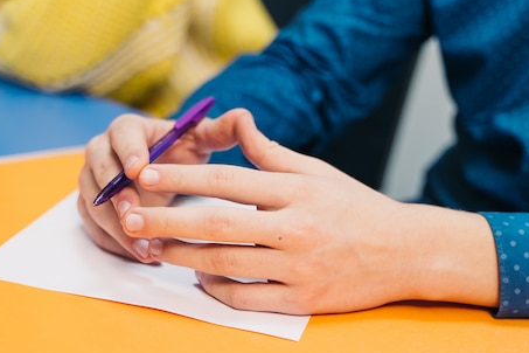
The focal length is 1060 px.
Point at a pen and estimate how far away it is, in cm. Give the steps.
Position in the image: (159, 146)
Edge pixels: (94, 205), (214, 98)
Apparent size = √((214 − 94)² + (205 − 98)²) = 161 px
Actual size ≈ 9.5 cm
Distance = focal length × actual size / apparent size = 1060 × 9.5 / 161 = 62.5 cm
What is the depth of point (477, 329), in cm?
56.3
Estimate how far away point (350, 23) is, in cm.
81.6
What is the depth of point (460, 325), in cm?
56.5
